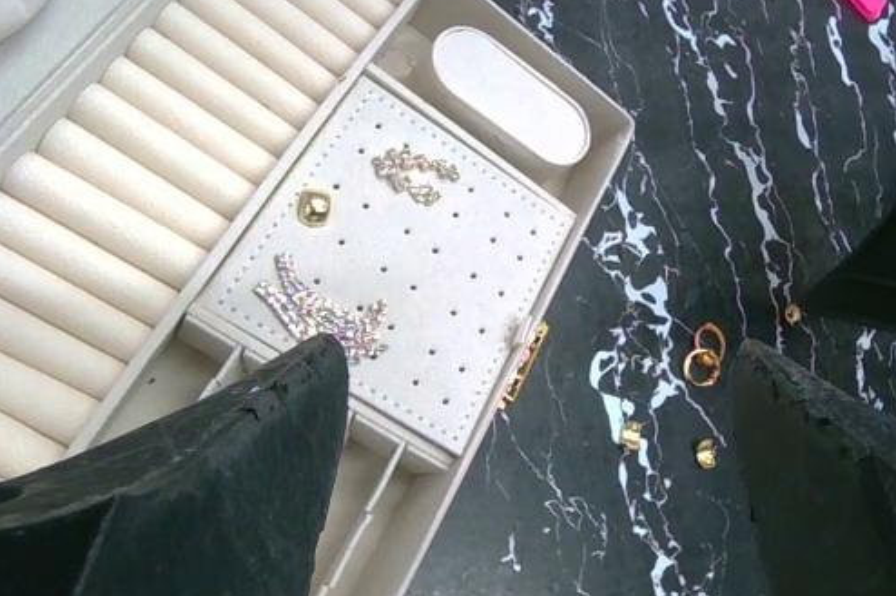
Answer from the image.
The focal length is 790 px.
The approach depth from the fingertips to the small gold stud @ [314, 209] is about 9.8 cm.
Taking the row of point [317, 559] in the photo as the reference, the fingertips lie above it.
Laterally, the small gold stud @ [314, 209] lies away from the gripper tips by 7.5 cm left.
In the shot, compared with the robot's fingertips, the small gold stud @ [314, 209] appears higher.
